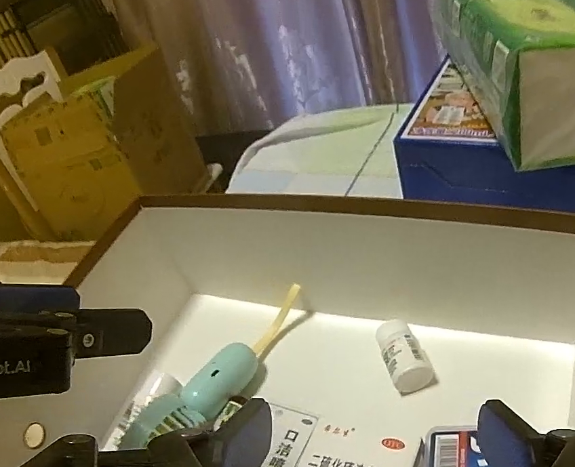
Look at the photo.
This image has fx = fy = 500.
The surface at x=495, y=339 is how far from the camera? roughly 303 mm
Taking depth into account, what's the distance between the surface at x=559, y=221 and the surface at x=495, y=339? roughly 103 mm
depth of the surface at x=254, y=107 roughly 1599 mm
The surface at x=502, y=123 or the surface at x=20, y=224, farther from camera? the surface at x=20, y=224
